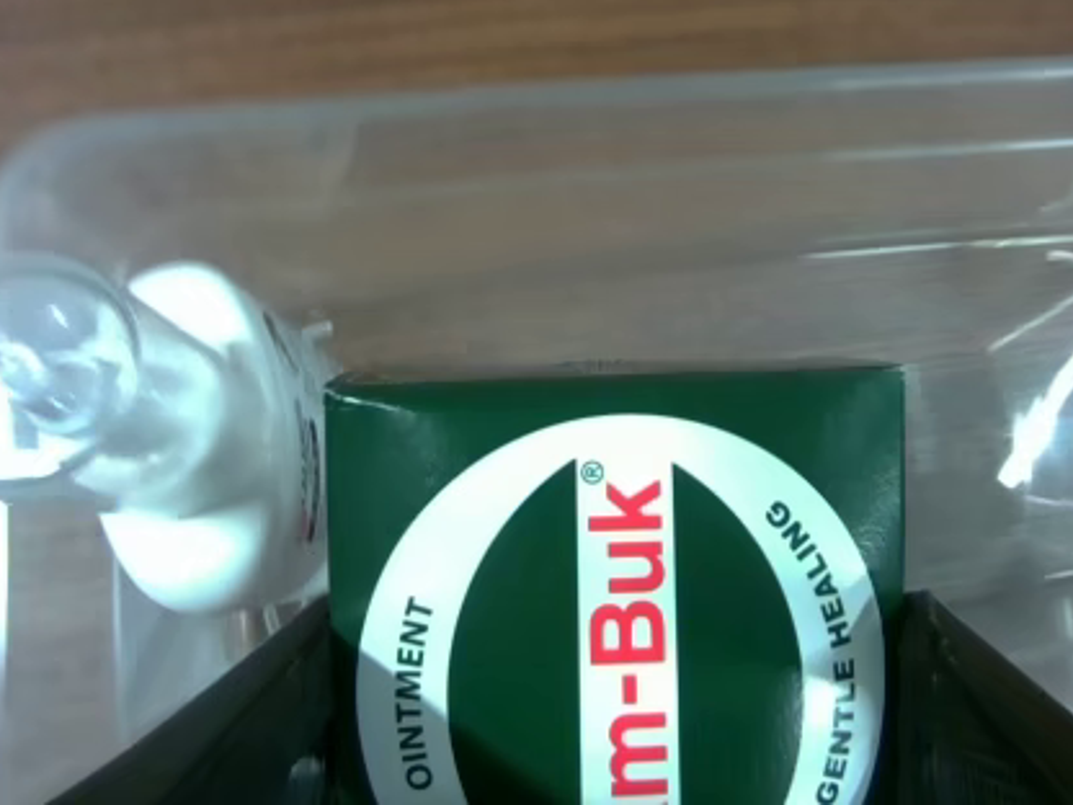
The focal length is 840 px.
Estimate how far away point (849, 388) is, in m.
0.090
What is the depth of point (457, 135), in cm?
16.8
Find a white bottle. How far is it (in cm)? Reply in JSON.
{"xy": [125, 403], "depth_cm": 10.6}
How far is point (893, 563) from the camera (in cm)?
8.9
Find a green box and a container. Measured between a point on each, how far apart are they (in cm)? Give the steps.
Green box: at (617, 535), depth ≈ 8.5 cm
Container: at (1030, 228), depth ≈ 28.7 cm
Gap in the image plane ≈ 15.0 cm
Depth gap = 28.7 − 8.5 = 20.2 cm
Distance = √(gap in the image plane² + depth gap²) = √(15.0² + 20.2²) = 25.2 cm
